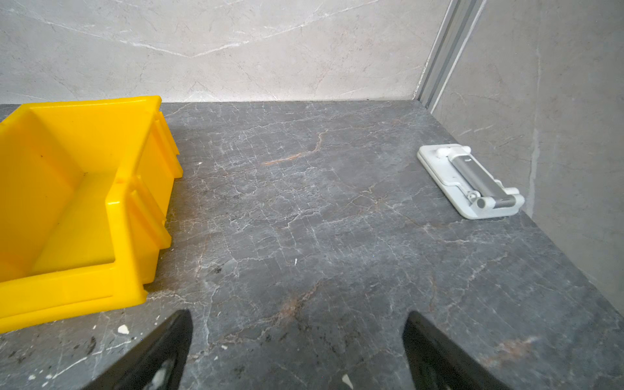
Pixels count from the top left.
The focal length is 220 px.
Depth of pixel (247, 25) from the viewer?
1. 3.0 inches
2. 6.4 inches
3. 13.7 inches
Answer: 3.
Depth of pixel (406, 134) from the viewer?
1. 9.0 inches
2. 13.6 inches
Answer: 2.
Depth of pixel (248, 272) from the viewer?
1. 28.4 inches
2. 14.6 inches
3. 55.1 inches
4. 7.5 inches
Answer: 4.
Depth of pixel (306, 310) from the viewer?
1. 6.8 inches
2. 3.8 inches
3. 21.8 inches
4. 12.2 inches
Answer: 1.
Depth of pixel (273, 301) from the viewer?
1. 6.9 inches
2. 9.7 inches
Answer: 1.
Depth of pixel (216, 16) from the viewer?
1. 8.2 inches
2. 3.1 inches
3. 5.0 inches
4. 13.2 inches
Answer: 4.
